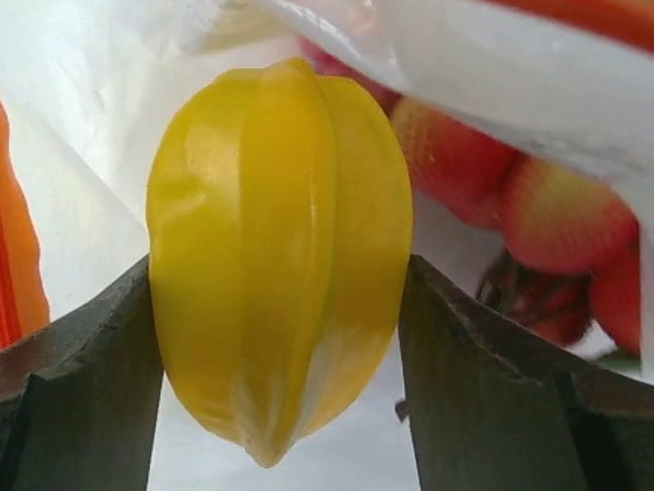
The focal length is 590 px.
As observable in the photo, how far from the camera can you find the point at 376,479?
25.1cm

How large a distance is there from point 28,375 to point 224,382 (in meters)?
0.048

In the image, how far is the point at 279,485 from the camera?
0.763ft

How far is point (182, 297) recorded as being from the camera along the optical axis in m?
0.115

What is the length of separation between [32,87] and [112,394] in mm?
111

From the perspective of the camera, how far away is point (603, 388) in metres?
0.073

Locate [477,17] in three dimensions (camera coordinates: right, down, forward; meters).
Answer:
(0.040, -0.060, 0.154)

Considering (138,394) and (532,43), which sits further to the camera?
(532,43)

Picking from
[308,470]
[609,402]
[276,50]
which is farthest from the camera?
[308,470]

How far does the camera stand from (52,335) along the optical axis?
0.091 metres

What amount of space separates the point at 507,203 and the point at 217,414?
0.098m

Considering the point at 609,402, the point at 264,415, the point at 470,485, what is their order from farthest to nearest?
the point at 264,415, the point at 470,485, the point at 609,402

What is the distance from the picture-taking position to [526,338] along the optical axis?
0.309ft

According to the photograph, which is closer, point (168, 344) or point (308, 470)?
point (168, 344)

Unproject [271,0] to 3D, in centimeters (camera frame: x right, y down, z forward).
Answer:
(-1.6, -7.0, 16.3)

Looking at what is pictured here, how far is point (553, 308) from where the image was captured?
0.182 metres

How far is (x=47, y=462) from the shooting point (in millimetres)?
68

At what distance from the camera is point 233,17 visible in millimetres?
169

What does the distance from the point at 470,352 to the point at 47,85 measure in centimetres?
14.0

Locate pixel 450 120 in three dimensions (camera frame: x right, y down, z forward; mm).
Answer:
(34, -35, 164)

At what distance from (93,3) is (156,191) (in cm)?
8.2

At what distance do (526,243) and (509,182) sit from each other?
0.69 inches

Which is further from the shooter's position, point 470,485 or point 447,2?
point 447,2
